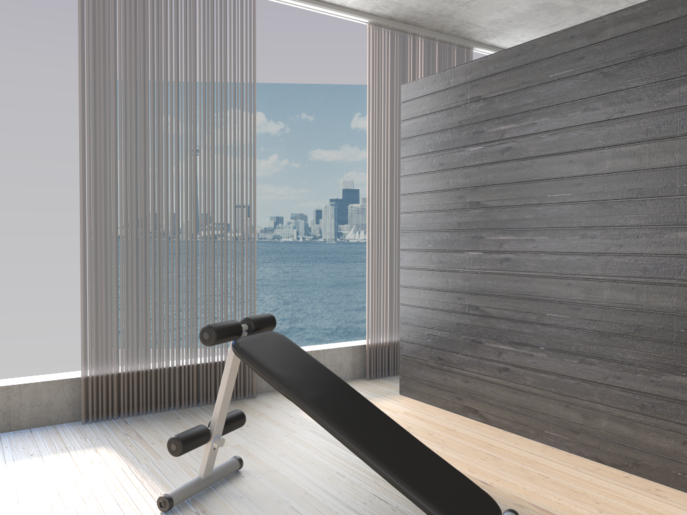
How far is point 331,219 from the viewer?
33.3 m

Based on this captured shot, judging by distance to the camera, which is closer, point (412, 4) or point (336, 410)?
point (336, 410)

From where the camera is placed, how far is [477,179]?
11.5ft

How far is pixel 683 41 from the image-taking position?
2520 mm

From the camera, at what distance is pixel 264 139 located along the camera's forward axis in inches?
1296

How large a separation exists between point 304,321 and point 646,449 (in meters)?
31.0

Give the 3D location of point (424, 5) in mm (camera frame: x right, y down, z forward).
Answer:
(580, -1813, 4271)

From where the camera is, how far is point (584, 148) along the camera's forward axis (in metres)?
2.92

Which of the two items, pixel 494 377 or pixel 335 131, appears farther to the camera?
pixel 335 131

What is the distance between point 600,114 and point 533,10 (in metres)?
1.90

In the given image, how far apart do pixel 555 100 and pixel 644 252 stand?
911mm

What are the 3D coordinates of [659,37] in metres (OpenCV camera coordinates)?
(1.38, -0.96, 2.61)

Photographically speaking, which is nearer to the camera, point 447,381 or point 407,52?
point 447,381

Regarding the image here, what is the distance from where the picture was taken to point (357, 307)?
33498 millimetres

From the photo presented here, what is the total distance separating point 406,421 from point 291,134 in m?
30.7

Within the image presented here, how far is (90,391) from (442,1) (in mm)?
3459

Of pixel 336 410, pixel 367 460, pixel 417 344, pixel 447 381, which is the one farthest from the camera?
pixel 417 344

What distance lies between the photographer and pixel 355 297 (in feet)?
110

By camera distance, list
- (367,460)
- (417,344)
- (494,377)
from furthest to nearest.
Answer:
(417,344)
(494,377)
(367,460)

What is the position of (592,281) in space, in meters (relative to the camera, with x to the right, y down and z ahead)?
(1.21, 0.12, 2.89)

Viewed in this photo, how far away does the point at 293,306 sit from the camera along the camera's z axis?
33.3 meters

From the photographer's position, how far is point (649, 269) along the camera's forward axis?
104 inches

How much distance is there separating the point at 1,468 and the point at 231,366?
1308mm
